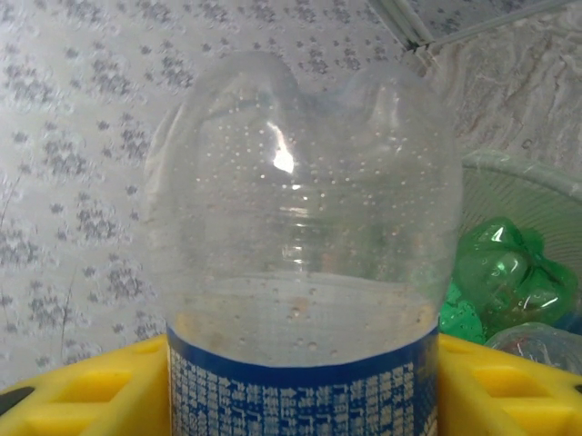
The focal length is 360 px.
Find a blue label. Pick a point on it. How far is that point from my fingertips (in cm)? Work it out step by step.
Where the fingertips would meet: at (300, 352), depth ≈ 9.3 cm
Blue label: at (383, 394), depth ≈ 5.6 cm
Ahead = object depth - fingertip depth = 5.6 - 9.3 = -3.7 cm
Right of the fingertips ≈ 1.3 cm
Down from the fingertips ≈ -0.7 cm
Distance = sqrt(ahead^2 + right^2 + down^2) = sqrt((-3.7)^2 + 1.3^2 + (-0.7)^2) = 4.0 cm
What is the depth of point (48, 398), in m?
0.06
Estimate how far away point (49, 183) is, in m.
0.42
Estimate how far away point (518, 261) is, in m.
0.18
